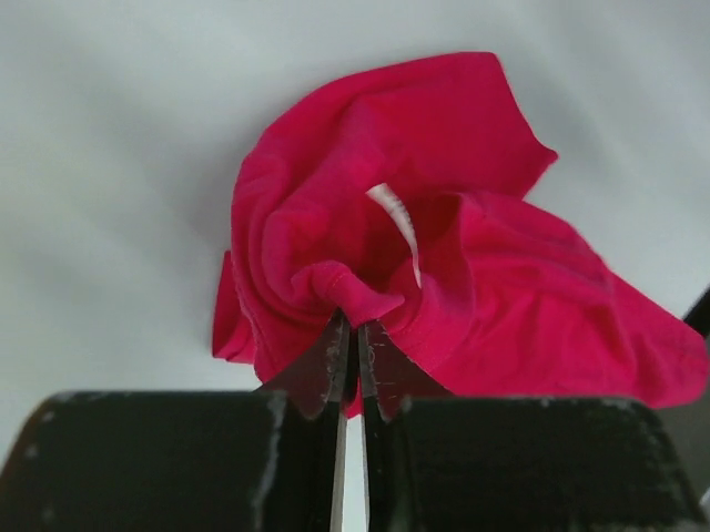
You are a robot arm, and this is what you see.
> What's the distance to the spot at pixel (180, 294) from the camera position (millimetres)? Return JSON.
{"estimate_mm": 270}
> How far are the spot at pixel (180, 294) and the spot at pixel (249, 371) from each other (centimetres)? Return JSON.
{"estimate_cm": 6.8}
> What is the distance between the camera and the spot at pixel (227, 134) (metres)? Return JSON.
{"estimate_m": 0.262}
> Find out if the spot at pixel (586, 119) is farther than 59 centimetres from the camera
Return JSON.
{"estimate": false}
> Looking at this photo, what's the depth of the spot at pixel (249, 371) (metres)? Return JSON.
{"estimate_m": 0.287}
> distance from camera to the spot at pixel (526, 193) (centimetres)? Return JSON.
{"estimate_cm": 30.5}
